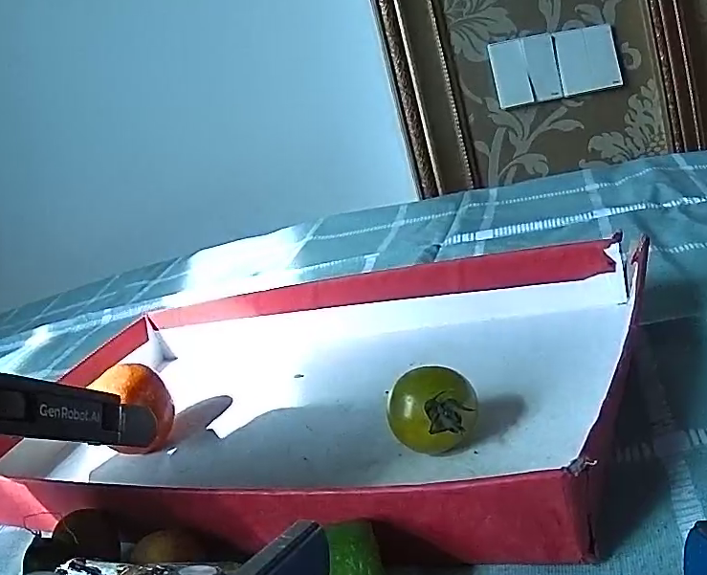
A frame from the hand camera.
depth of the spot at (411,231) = 610 mm.
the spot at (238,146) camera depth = 982 mm.
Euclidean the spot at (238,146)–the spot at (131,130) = 164 mm.
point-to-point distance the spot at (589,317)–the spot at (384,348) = 108 mm.
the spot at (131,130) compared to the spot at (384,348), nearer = The spot at (384,348).
